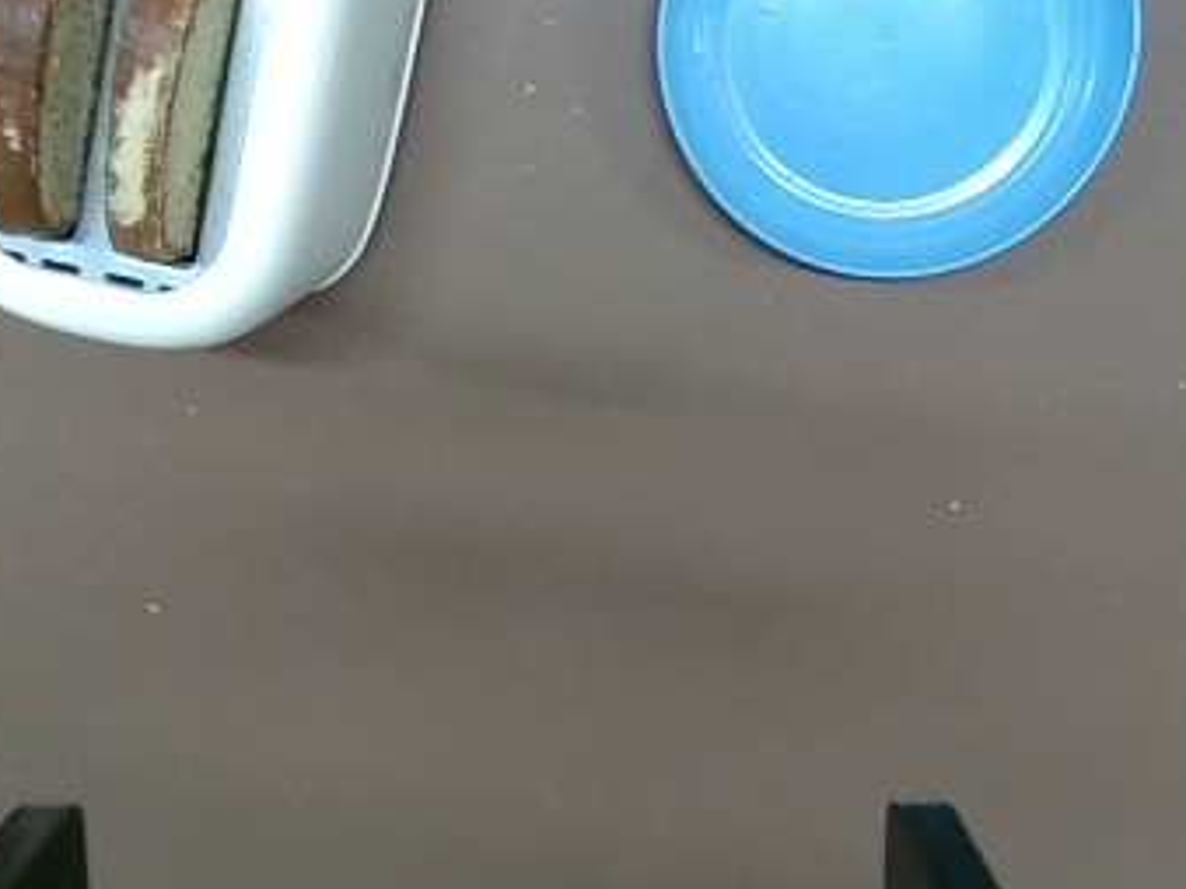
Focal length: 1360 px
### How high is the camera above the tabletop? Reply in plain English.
The camera is at 23.6 inches.

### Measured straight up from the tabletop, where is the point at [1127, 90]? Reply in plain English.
It's 1.1 inches up.

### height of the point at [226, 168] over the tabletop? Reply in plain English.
It's 6.2 inches up.

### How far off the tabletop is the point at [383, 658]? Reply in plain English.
It's 0.0 inches up.

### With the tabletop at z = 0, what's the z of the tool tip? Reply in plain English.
I'd estimate 17.8 inches.

